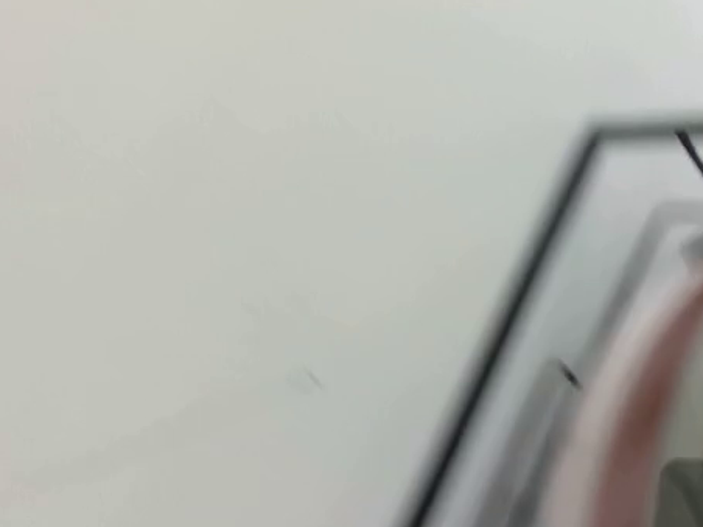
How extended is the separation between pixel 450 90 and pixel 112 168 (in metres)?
0.14

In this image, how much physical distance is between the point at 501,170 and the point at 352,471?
0.437ft

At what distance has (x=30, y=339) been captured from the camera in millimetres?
265

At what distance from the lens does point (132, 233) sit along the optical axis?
0.28 m

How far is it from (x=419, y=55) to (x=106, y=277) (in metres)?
0.14

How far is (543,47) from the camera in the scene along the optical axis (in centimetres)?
38.8

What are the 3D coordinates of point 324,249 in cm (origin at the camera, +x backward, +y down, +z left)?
(-32.4, -0.5, 0.9)

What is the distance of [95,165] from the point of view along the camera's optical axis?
27.6 cm

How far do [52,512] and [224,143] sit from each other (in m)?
0.12

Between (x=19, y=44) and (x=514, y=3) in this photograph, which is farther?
(x=514, y=3)

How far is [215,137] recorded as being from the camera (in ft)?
0.98

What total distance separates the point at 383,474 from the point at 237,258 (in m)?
0.10

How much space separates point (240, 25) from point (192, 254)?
7.5 centimetres

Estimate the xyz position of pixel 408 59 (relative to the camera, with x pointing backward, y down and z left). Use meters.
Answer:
(-0.346, -0.074, -0.021)

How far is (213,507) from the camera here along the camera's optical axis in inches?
11.57

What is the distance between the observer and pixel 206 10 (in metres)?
0.30

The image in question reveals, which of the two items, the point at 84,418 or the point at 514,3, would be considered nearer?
the point at 84,418

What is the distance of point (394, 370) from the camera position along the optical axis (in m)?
0.34

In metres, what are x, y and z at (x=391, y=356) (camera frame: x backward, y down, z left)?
(-0.336, 0.033, -0.014)

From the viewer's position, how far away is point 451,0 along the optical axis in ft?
1.17
